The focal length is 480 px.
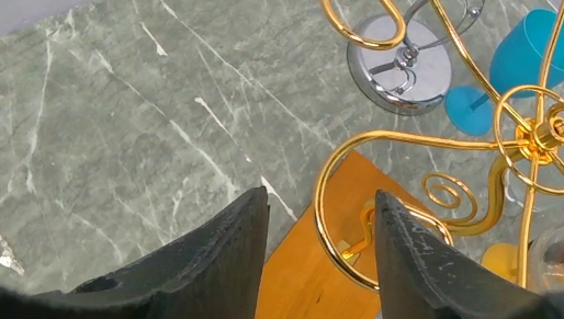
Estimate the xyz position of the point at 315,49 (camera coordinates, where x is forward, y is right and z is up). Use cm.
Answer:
(59.5, 4.4, 13.9)

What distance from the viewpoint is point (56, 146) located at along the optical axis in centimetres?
48.1

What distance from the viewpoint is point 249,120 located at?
0.54 metres

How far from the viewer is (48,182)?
46.8 cm

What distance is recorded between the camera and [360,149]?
0.56m

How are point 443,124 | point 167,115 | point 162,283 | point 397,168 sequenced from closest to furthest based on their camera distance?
point 162,283 < point 167,115 < point 397,168 < point 443,124

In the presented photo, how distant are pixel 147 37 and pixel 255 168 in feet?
0.63

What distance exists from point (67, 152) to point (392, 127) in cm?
35.8

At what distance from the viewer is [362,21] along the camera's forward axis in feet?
2.06

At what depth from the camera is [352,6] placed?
0.64 meters

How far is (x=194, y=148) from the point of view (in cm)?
51.2

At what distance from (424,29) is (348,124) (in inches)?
7.26

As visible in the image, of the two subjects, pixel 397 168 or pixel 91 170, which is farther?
pixel 397 168

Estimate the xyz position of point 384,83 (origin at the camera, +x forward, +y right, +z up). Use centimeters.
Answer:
(58.3, 13.0, 9.5)

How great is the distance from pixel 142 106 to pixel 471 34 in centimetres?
47.4

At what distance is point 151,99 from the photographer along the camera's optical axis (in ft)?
1.71

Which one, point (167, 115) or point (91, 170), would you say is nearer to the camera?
point (91, 170)

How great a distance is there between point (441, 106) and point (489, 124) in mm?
73

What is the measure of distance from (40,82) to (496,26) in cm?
61.8

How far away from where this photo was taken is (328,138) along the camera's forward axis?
1.814ft

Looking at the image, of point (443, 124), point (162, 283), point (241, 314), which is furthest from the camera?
point (443, 124)

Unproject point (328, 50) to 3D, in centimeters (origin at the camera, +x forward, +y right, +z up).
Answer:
(59.8, 6.1, 13.9)

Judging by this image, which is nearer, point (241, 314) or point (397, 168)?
point (241, 314)
